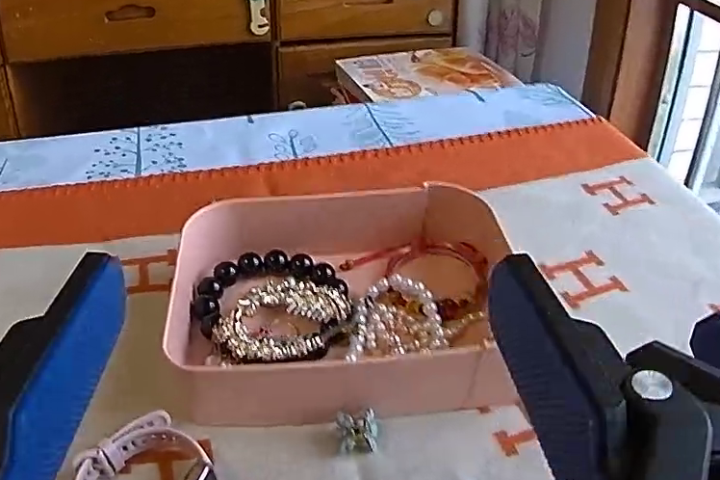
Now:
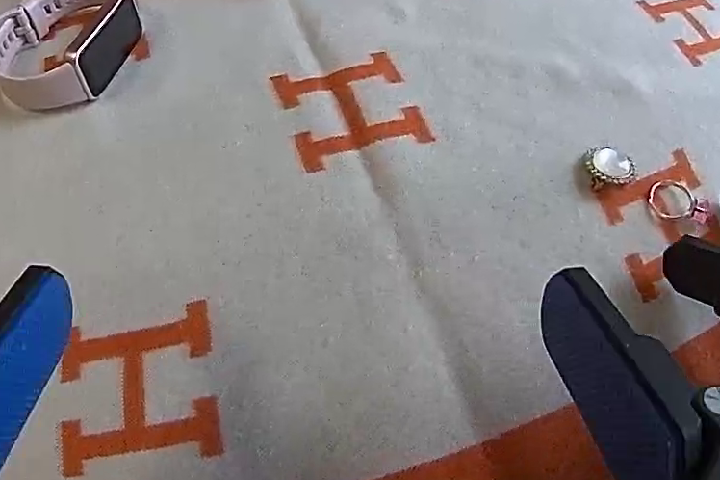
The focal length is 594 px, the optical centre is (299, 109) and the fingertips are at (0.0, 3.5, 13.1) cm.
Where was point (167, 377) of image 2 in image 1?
out of view
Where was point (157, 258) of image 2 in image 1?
out of view
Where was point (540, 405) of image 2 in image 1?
out of view
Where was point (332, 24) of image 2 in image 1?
out of view
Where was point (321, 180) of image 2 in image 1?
out of view
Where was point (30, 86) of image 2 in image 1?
out of view
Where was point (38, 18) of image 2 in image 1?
[115, 457]
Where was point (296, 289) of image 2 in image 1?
out of view
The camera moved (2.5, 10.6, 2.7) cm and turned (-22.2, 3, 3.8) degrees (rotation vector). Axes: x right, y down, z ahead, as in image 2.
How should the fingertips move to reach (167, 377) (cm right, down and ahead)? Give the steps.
In image 1: out of view, so can't triangulate
Depth ≈ 14.7 cm
Right of the camera ≈ -3.6 cm
Down from the camera ≈ 7.3 cm
Offset = (right, down, depth) - fingertips = (-3.6, 7.3, 14.7) - (0.0, 3.5, 13.1) = (-3.6, 3.8, 1.6) cm
Is that point where the fingertips would close? no
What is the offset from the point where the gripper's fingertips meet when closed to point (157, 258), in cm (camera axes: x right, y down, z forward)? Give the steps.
In image 1: out of view, so can't triangulate
Depth ≈ 17.2 cm
Right of the camera ≈ -4.3 cm
Down from the camera ≈ 4.5 cm
Offset = (right, down, depth) - fingertips = (-4.3, 4.5, 17.2) - (0.0, 3.5, 13.1) = (-4.3, 1.0, 4.1) cm
Is that point where the fingertips would close? no
